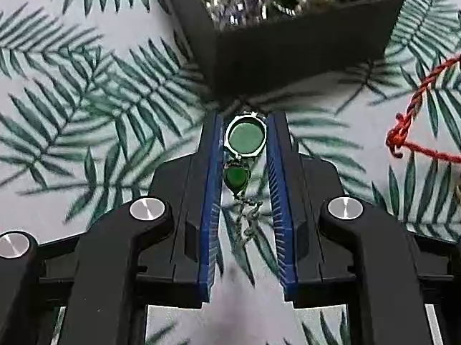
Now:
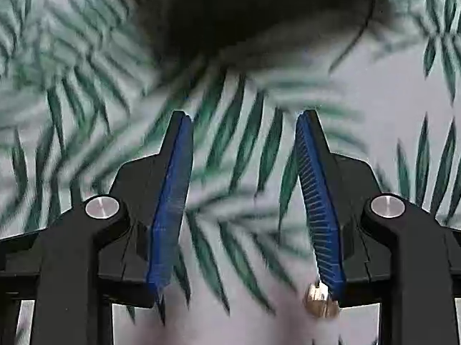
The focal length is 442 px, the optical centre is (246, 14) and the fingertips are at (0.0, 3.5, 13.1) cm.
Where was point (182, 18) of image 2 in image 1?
[222, 70]
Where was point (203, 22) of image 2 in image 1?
[238, 75]
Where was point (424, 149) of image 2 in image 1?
[411, 172]
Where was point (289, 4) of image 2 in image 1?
[306, 63]
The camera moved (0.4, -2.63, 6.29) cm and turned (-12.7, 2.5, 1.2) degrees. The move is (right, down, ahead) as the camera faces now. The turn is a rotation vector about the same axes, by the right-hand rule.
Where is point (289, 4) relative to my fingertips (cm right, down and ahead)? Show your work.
Match in image 1: (306, 63)
Lens distortion: small
Corrected for the turn = (306, 63) rotated by (12.7, -2.5, -1.2) degrees = (286, -36)
Shift in y = -36 - 4 = -40 px
Pixels from centre = -36 - 14 = -50 px
Depth = (focal length * move down - pixels from centre * move ahead) / shift = (442 * (-2.63) - (-50) * 6.29) / (-40) = (-1162.46 - (-314.5)) / (-40) = -847.96 / (-40) = 21.2 cm
Right of the camera = (x - centre x) * depth / focal length = (289 - 246) * 21.2 / 442 = 2.1 cm
Down from the camera = (y - centre y) * depth / focal length = (4 - 14) * 21.2 / 442 = -0.5 cm
From the fingertips = (right, down, depth) - fingertips = (2.1, -0.5, 21.2) - (0.0, 3.5, 13.1) = (2.1, -4.0, 8.1) cm
Between the fingers? no
